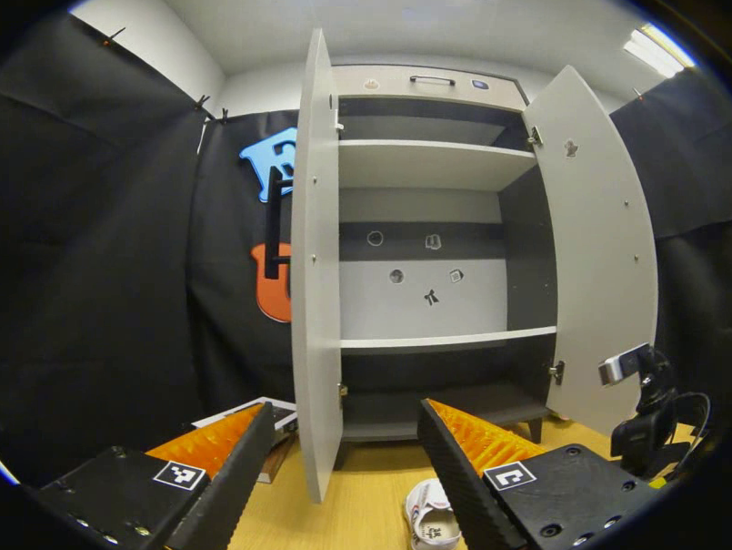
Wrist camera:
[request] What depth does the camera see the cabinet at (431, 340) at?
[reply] Roughly 49.3 centimeters
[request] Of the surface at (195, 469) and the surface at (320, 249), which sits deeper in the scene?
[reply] The surface at (320, 249)
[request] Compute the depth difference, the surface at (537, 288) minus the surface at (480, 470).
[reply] Roughly 53.6 centimeters
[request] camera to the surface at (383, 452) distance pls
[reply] Roughly 55.1 centimeters
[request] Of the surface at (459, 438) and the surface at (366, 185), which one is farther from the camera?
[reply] The surface at (366, 185)
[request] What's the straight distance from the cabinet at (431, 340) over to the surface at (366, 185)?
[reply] Roughly 53.5 centimeters
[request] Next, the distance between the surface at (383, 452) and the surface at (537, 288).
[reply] Roughly 56.5 centimeters
